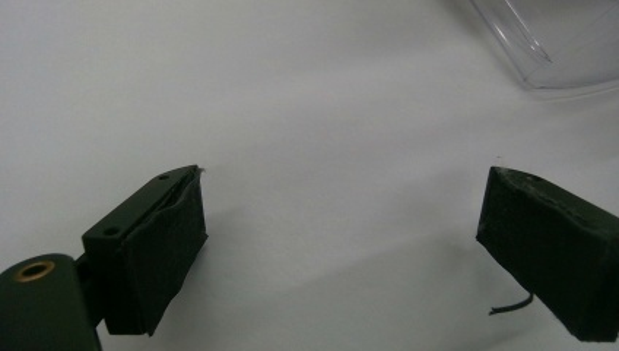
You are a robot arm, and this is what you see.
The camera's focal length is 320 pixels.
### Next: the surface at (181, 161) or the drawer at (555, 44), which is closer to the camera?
Looks like the surface at (181, 161).

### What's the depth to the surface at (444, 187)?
About 11.7 cm from the camera.

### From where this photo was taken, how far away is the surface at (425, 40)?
The surface at (425, 40) sits about 15.7 cm away.

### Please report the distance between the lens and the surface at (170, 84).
13.8 cm or so.

